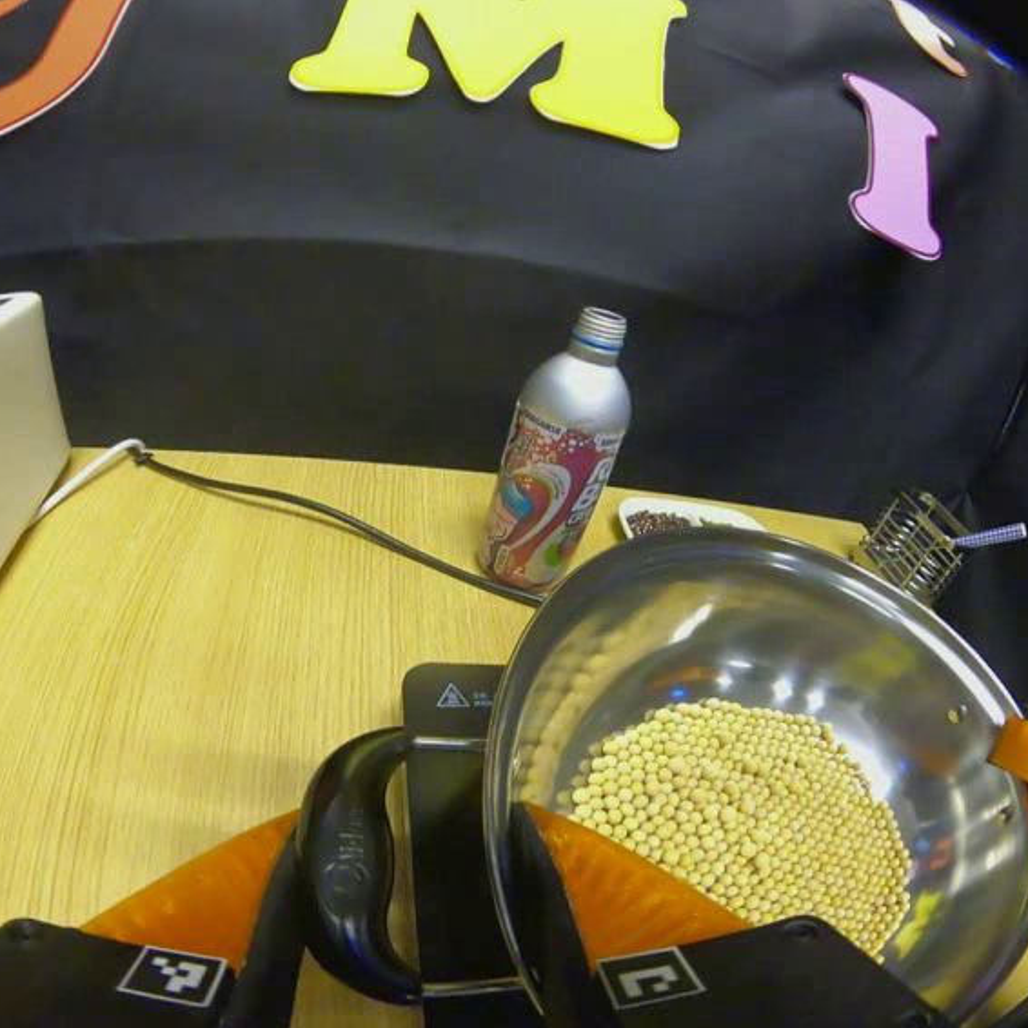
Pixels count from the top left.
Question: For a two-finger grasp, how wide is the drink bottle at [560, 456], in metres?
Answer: Best guess: 0.056 metres.

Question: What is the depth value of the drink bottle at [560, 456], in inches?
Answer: Depth: 10.8 inches.

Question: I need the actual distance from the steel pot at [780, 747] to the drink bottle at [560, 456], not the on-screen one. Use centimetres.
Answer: About 18.8 centimetres apart.

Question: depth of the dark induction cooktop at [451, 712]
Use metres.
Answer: I'd say 0.208 metres.

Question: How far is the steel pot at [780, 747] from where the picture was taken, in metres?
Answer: The steel pot at [780, 747] sits about 0.215 metres away.

